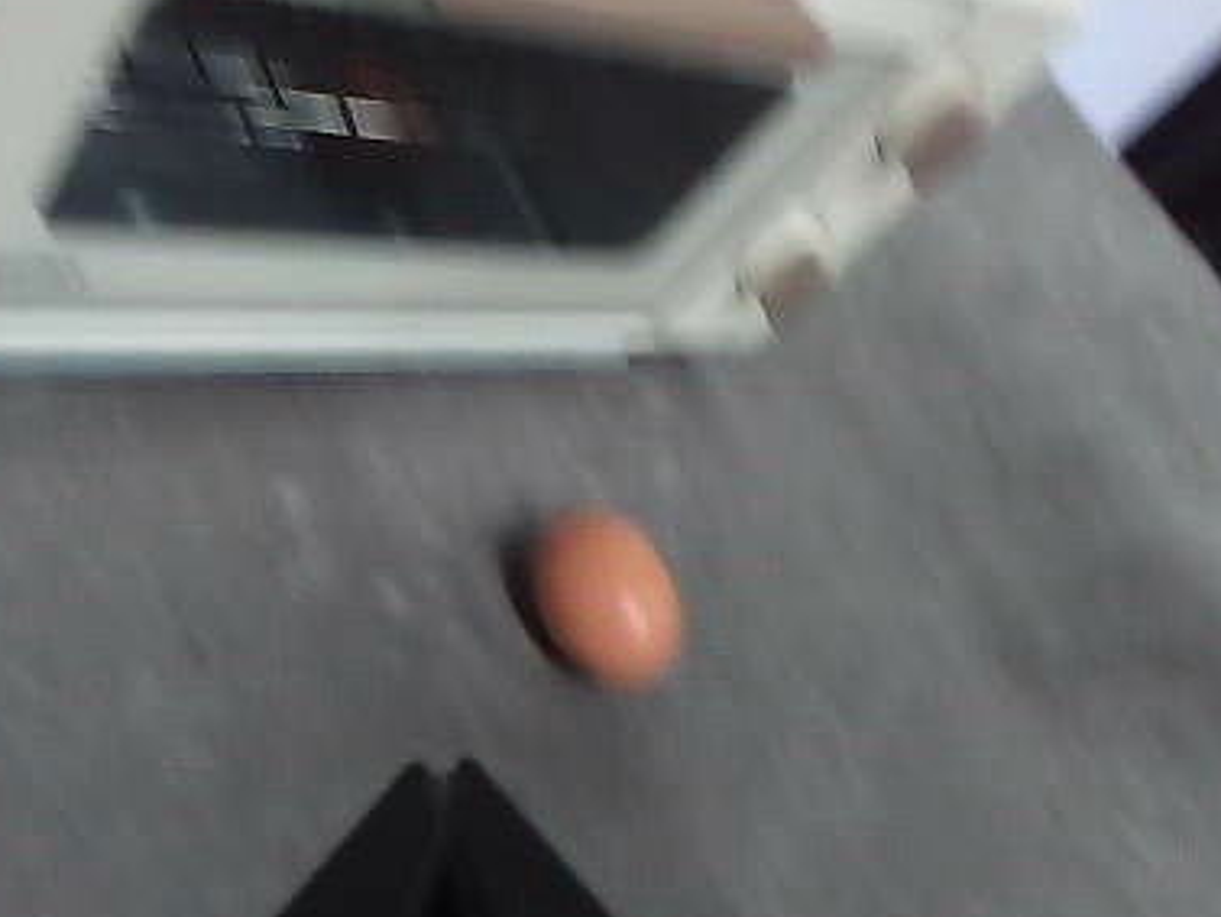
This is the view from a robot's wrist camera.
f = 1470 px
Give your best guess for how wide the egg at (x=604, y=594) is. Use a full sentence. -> The estimated width of the egg at (x=604, y=594) is 2 inches.
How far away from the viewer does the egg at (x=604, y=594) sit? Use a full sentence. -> The estimated depth of the egg at (x=604, y=594) from the camera is 18 inches.
